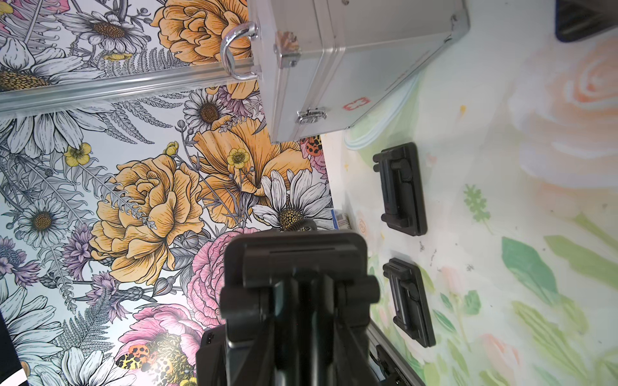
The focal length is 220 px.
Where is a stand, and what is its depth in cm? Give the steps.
Pixel: (294, 253)
Endpoints: (220, 308), (369, 308)
Apparent span = 369 - 220 = 149 px
Physical span ≈ 6.4 cm
Distance from the camera = focal length · physical span / apparent span = 220 · 6.4 / 149 = 9.4 cm
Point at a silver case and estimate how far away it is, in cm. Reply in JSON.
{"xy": [351, 67], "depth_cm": 19.3}
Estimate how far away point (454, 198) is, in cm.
23.3
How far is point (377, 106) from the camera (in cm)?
33.0
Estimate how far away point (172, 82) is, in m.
0.59
